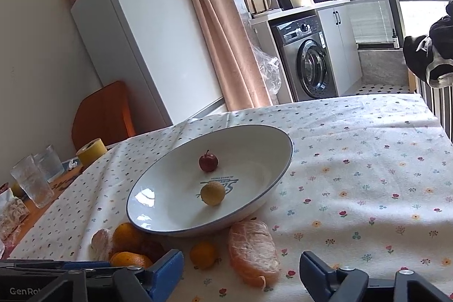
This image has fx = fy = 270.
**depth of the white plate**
0.359 m

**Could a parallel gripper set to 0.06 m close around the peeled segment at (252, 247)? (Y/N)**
Y

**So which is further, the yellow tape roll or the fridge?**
the fridge

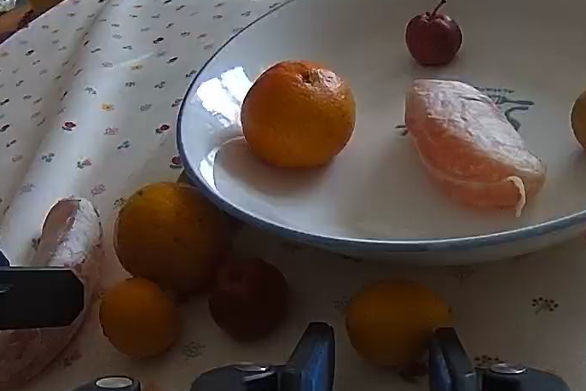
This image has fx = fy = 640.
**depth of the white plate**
0.282 m

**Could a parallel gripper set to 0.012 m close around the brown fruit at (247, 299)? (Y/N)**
N

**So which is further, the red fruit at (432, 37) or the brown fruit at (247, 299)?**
the red fruit

